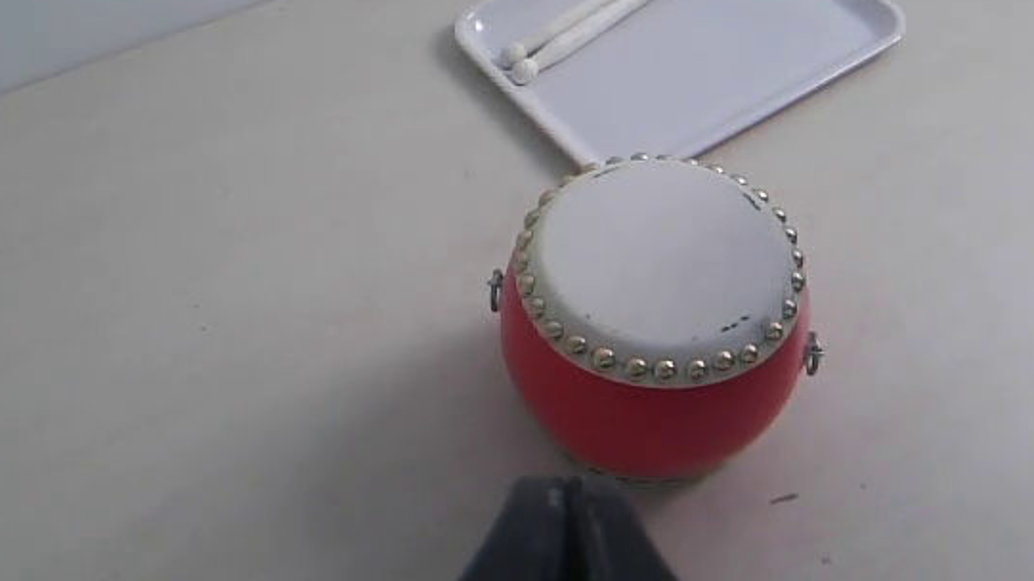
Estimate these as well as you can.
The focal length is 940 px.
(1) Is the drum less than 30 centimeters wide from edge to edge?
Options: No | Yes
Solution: Yes
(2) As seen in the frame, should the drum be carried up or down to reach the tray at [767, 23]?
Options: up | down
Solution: up
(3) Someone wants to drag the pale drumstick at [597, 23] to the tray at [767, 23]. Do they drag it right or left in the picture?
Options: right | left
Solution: right
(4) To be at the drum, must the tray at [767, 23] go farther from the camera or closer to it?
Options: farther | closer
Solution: closer
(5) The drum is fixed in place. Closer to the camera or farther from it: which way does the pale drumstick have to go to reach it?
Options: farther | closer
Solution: closer
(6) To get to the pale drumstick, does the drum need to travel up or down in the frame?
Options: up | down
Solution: up
